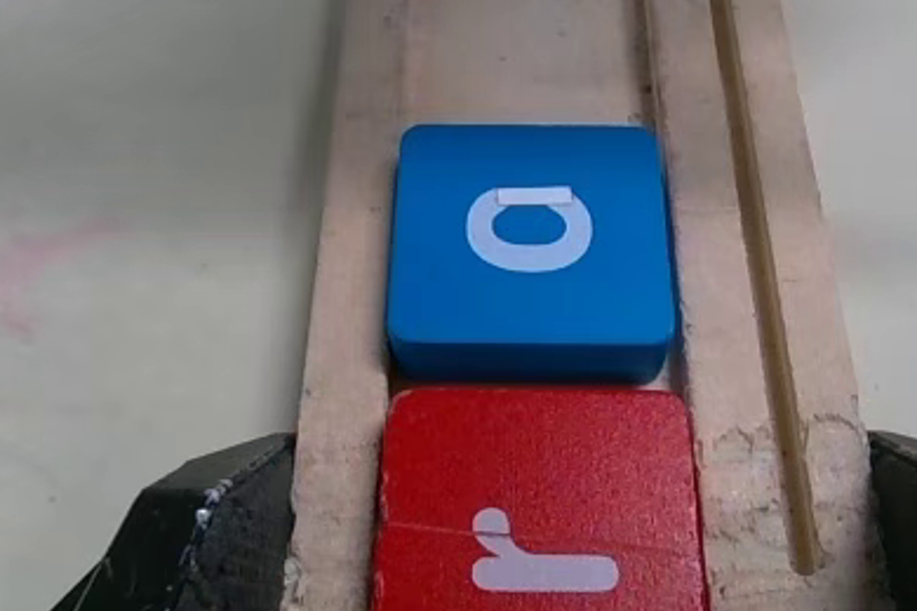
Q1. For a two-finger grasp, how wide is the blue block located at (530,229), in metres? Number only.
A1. 0.030

